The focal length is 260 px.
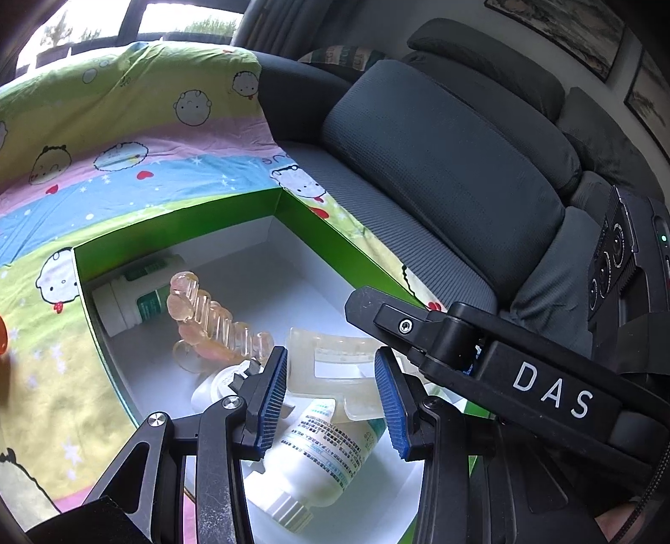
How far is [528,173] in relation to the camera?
1.618 ft

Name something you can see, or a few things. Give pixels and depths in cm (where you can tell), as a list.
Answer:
- orange cap [0,335]
- cloth [124,136]
- pale translucent bracket [332,369]: 14.7 cm

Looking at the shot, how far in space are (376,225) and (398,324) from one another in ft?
1.28

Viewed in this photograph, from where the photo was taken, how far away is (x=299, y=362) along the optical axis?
136 millimetres

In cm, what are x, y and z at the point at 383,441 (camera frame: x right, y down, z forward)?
(4.0, 13.6, 17.6)

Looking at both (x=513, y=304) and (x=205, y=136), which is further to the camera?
(x=513, y=304)

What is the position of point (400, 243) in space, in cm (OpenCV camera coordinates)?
(11.8, -5.2, 45.9)

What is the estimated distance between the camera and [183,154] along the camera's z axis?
345 millimetres

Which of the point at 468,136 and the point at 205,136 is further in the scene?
the point at 468,136

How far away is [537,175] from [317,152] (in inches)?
22.90

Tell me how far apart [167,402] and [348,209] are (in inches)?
15.85

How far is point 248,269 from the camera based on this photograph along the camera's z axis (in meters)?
0.25

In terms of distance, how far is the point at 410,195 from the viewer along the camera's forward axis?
579 millimetres

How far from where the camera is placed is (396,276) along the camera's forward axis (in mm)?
368

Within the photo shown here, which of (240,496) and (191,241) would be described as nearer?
(240,496)

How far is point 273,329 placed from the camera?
0.22m

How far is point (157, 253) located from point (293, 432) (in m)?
0.16

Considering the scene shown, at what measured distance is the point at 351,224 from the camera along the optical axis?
405 mm
